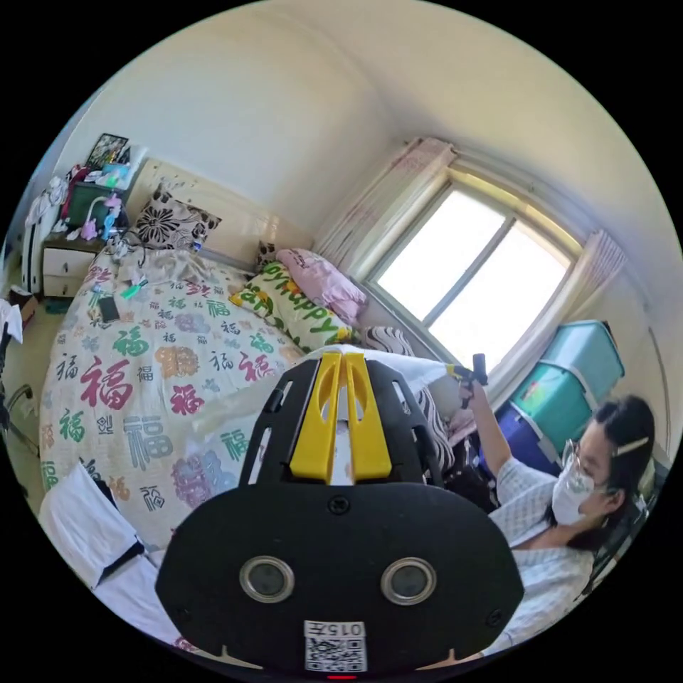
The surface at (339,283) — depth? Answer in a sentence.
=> As far as I can tell, the surface at (339,283) is 1.71 m from the camera.
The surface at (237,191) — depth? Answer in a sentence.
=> As far as I can tell, the surface at (237,191) is 1.45 m from the camera.
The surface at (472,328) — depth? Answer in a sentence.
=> As far as I can tell, the surface at (472,328) is 1.69 m from the camera.
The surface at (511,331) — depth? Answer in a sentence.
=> As far as I can tell, the surface at (511,331) is 1.48 m from the camera.
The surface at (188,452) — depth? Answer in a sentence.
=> As far as I can tell, the surface at (188,452) is 0.49 m from the camera.
